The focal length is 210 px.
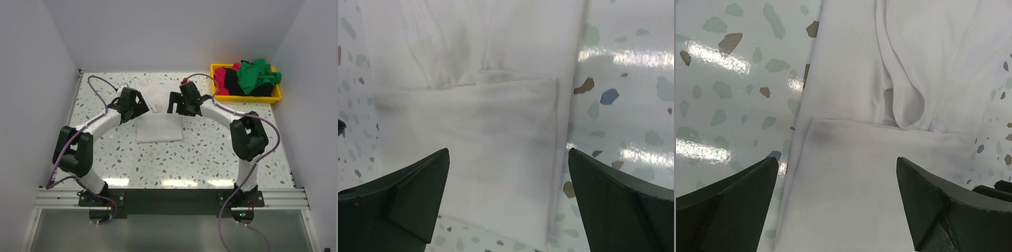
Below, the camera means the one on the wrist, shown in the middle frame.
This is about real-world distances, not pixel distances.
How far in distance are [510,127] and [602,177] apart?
0.131m

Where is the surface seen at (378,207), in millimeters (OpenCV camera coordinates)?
(-45, 26, 69)

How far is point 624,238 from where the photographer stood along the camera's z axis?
3.03 inches

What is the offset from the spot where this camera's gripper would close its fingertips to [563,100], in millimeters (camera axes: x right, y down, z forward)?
(51, -45, 40)

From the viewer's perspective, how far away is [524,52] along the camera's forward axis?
191 mm

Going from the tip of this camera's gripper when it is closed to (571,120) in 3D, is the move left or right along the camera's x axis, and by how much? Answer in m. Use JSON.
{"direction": "right", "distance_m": 0.058}

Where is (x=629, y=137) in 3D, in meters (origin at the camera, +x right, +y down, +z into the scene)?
(0.103, 0.007, 0.178)

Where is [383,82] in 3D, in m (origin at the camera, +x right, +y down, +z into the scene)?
(-0.164, -0.061, 0.265)

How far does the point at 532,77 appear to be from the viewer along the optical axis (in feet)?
0.640

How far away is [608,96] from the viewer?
176mm

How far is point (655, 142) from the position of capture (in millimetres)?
172

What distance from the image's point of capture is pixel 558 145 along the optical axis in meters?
0.203

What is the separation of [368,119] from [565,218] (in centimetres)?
29.6

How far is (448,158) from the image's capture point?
147mm

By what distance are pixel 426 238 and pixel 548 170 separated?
0.135 metres

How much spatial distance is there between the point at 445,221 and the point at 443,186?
0.188 meters

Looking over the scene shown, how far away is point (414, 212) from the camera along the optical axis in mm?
96

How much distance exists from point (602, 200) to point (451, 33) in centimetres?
20.5

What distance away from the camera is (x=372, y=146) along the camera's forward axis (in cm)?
30.7

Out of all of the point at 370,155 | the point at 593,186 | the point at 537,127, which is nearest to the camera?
the point at 593,186

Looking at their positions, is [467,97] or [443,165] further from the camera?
[467,97]

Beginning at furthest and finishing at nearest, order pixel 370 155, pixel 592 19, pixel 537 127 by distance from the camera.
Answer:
pixel 370 155 → pixel 537 127 → pixel 592 19

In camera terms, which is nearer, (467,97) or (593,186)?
(593,186)

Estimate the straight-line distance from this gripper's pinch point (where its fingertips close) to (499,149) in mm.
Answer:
79

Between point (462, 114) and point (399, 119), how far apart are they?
10.0 centimetres

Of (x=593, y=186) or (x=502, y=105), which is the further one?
(x=502, y=105)

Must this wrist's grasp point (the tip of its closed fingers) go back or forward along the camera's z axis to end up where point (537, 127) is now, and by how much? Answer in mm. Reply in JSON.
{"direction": "forward", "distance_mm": 56}
